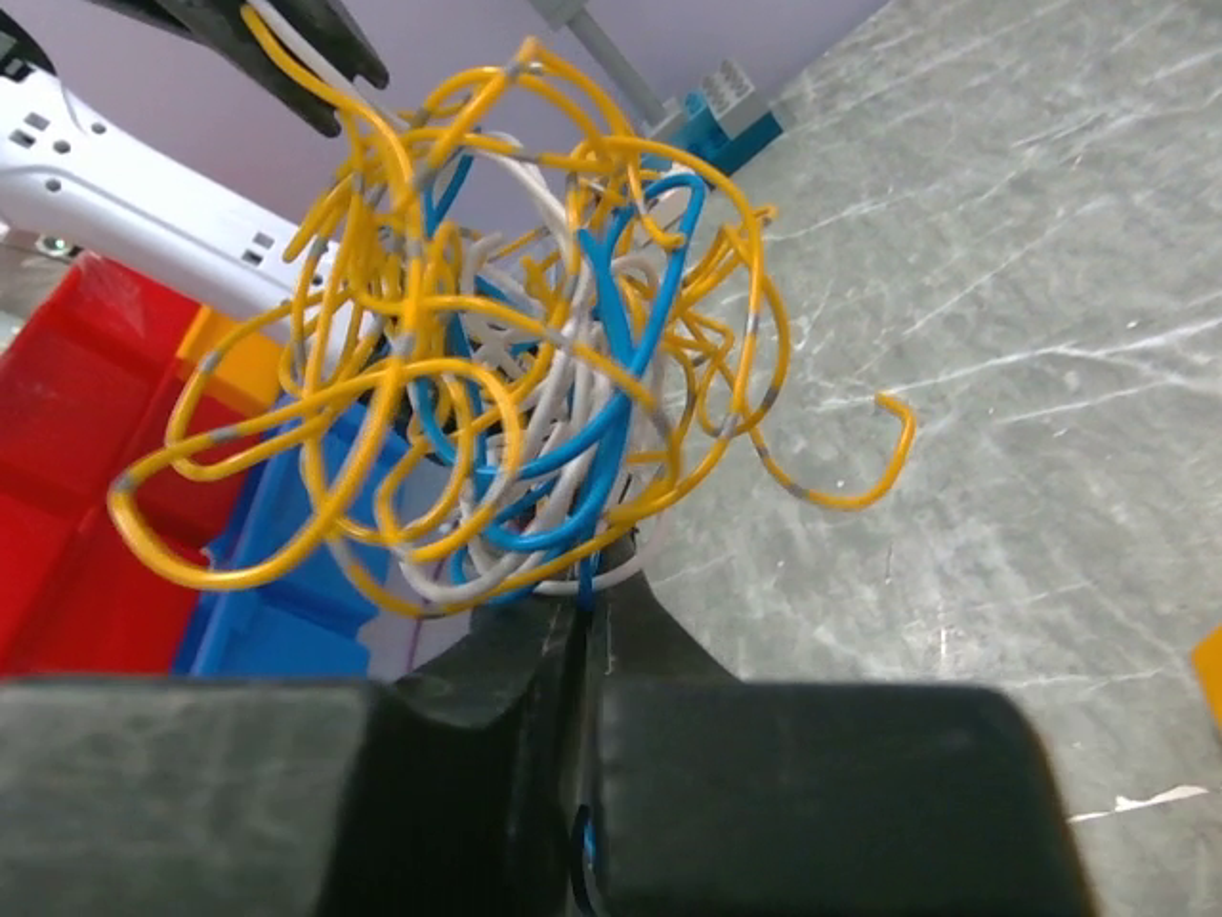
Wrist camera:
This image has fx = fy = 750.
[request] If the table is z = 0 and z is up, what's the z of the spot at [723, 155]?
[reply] Roughly 16 millimetres
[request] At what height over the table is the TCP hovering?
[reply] Roughly 172 millimetres
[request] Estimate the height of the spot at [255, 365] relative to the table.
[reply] Roughly 142 millimetres
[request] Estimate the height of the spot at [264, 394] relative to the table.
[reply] Roughly 127 millimetres
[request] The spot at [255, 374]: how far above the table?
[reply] Roughly 139 millimetres
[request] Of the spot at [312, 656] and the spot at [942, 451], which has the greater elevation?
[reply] The spot at [312, 656]
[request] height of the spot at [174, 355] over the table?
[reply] Roughly 195 millimetres
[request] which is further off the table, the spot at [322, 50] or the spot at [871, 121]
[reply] The spot at [322, 50]
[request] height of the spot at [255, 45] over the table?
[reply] Roughly 265 millimetres
